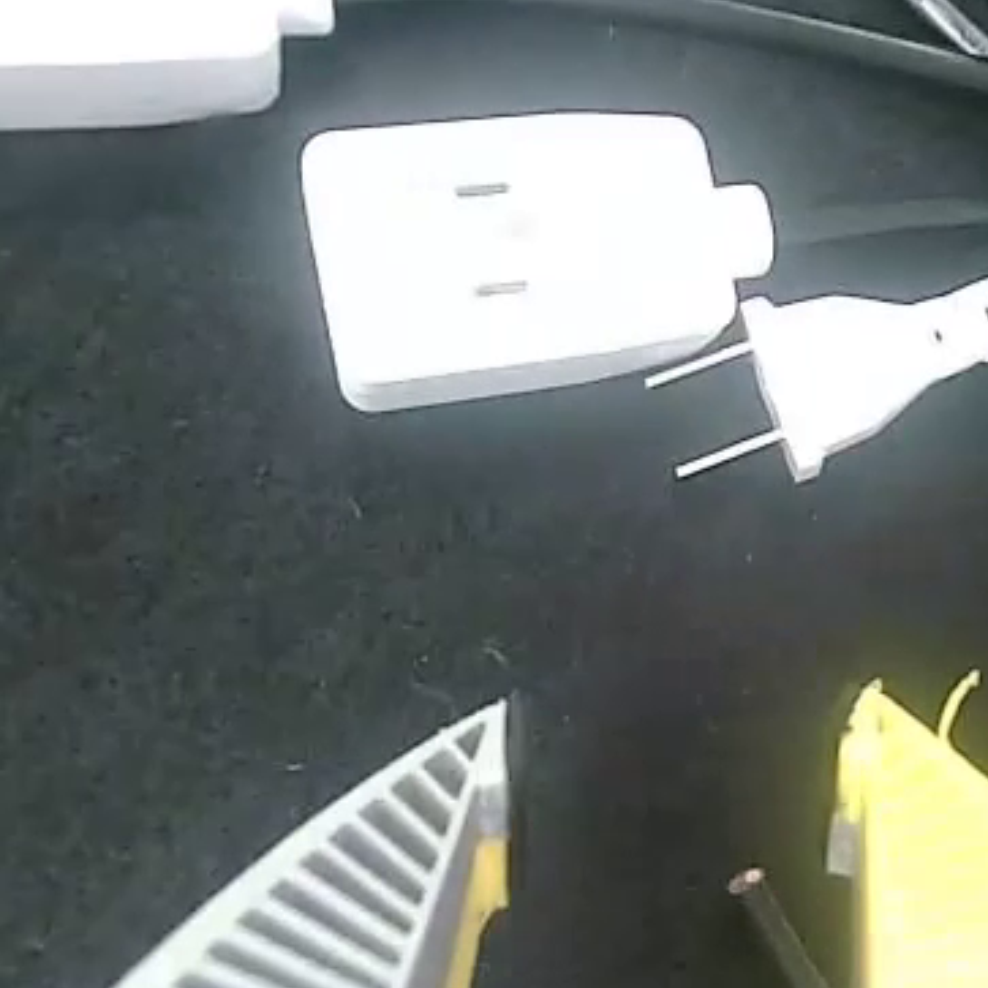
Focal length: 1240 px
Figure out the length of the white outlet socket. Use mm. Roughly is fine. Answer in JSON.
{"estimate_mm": 56}
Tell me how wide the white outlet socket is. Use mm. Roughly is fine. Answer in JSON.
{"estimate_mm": 32}
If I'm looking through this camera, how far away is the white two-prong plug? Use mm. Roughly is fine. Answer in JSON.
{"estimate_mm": 160}
